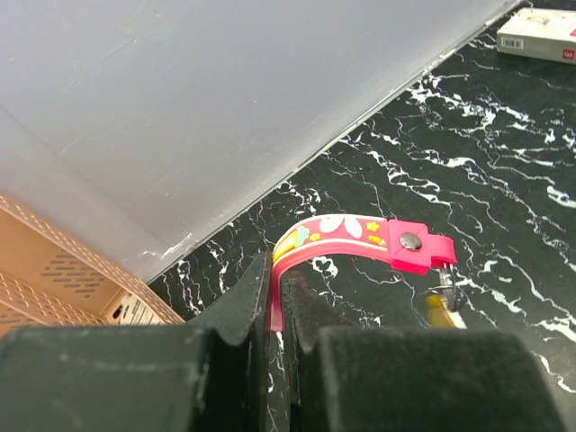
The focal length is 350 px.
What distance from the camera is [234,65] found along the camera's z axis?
0.477 metres

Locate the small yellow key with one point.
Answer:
(440, 310)

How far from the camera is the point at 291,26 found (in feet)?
1.570

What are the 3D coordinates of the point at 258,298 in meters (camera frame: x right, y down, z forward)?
(-0.006, 0.022, 0.095)

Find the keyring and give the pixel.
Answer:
(346, 236)

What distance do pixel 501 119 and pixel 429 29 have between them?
0.212m

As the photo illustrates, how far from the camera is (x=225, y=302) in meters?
0.092

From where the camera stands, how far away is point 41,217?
47.3 cm

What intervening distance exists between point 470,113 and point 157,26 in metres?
0.424

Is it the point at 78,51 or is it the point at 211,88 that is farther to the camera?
the point at 211,88

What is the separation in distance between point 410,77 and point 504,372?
0.635 metres

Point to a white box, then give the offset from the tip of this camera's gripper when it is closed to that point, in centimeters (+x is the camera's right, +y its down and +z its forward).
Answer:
[540,31], offset (34.9, -27.0, 31.9)

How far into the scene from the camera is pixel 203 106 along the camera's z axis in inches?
19.38

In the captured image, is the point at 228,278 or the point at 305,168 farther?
the point at 305,168

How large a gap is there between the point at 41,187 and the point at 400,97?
0.546m

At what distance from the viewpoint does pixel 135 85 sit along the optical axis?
442 millimetres

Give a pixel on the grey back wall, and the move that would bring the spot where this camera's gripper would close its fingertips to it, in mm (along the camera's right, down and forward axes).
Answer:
(226, 90), offset (-75, -198, 344)

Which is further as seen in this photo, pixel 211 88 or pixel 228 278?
pixel 228 278

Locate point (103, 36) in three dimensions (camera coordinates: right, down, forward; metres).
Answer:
(-0.204, -0.208, 0.399)

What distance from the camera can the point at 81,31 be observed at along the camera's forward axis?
388mm

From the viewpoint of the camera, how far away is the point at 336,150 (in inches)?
22.31
